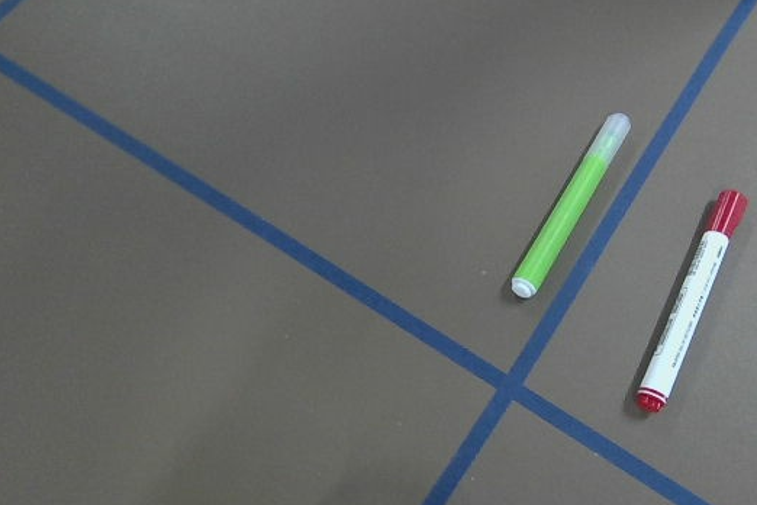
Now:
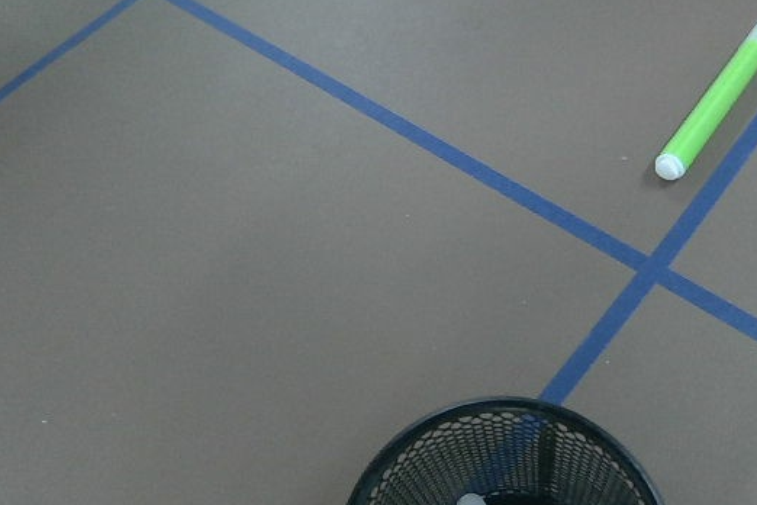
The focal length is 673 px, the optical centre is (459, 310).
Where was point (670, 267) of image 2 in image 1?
[525, 384]
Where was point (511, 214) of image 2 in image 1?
[384, 332]
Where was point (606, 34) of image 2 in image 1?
[467, 132]
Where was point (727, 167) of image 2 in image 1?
[572, 282]
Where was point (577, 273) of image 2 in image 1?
[445, 392]
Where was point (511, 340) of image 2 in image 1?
[389, 462]
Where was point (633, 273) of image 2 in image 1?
[493, 390]
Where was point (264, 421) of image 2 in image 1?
out of view
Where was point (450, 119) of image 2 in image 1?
[321, 227]
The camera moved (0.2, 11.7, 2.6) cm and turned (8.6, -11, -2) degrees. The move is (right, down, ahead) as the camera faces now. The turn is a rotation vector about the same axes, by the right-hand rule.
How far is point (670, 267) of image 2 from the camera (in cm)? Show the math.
In image 1: (525, 384)
Lens distortion: small
Without the rotation = (525, 384) rotated by (-8.6, 11, 2) degrees = (659, 499)
Shift in y = 499 − 267 = 232 px
Pixels from centre = 499 − 310 = 189 px
Depth = (focal length × move down − pixels from centre × move ahead) ÷ shift = (673 × 11.7 − 189 × 2.6) ÷ 232 = (7874.1 − 491.4) ÷ 232 = 7382.7 ÷ 232 = 31.8 cm
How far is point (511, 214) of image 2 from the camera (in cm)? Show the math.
In image 1: (384, 332)
Lens distortion: small
Without the rotation = (384, 332) rotated by (-8.6, 11, 2) degrees = (511, 434)
Shift in y = 434 − 214 = 220 px
Pixels from centre = 434 − 310 = 124 px
Depth = (focal length × move down − pixels from centre × move ahead) ÷ shift = (673 × 11.7 − 124 × 2.6) ÷ 220 = (7874.1 − 322.4) ÷ 220 = 7551.7 ÷ 220 = 34.3 cm
